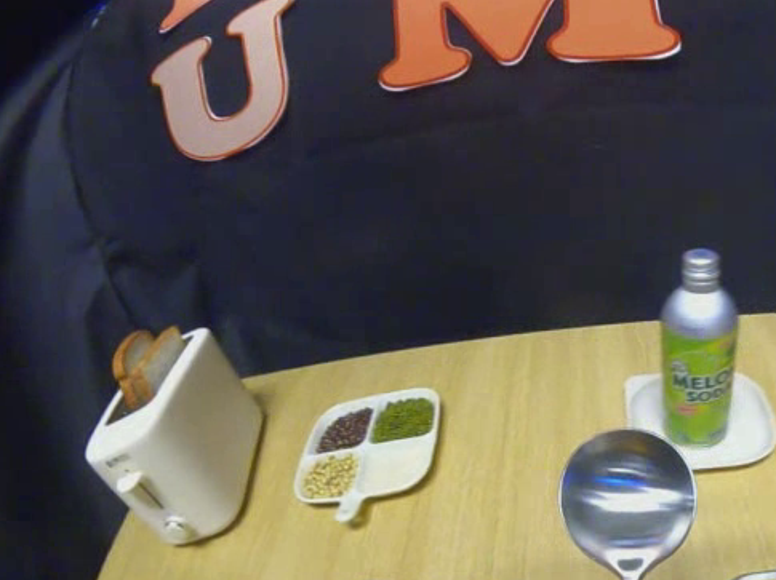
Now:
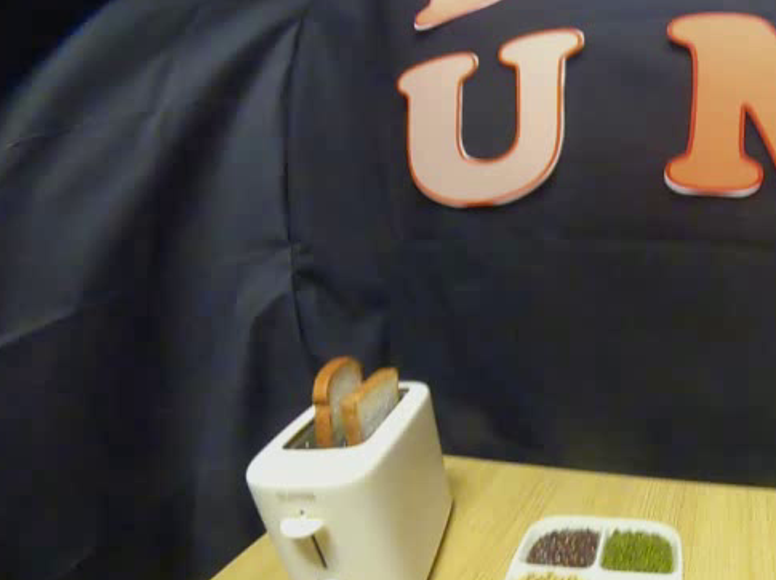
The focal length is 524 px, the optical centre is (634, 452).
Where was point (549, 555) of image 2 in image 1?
[333, 441]
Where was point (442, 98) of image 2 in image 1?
[186, 79]
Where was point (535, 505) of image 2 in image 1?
[328, 398]
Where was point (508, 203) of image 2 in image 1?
[256, 144]
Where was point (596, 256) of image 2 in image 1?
[335, 164]
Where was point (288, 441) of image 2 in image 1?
[110, 417]
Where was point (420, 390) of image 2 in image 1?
[200, 335]
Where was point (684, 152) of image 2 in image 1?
[393, 58]
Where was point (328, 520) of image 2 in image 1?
[145, 470]
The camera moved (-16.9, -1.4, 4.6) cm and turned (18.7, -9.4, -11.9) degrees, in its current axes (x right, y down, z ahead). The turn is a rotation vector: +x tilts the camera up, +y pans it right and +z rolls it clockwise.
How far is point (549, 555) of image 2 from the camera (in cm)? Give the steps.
Same point in image 1: (333, 441)
Lens distortion: too large to triangulate
Depth ≈ 50.0 cm
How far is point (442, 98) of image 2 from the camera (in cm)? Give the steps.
Same point in image 1: (186, 79)
Lens distortion: too large to triangulate
Depth ≈ 54.6 cm
